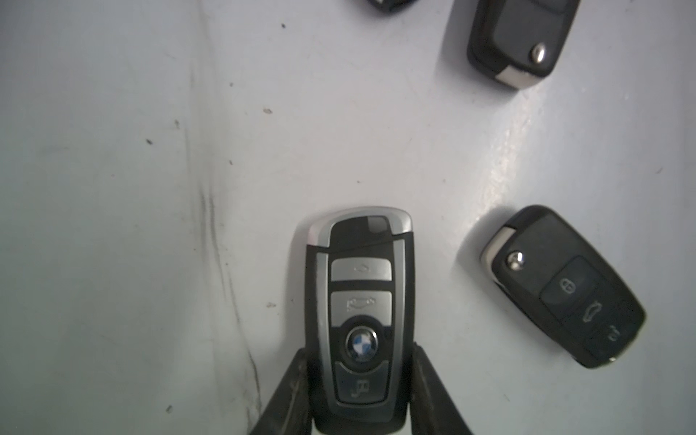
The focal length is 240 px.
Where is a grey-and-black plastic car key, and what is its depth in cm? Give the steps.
Location: (540, 260)
Endpoints: (503, 225), (626, 347)
Size in pixels = √((626 - 503)² + (347 - 225)²) = 173 px
Real size ≈ 6.6 cm
Depth = focal length × real size / size in pixels = 240 × 6.6 / 173 = 9.2 cm
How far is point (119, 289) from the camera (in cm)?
9.4
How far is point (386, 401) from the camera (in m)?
0.07
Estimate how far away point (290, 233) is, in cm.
9.7
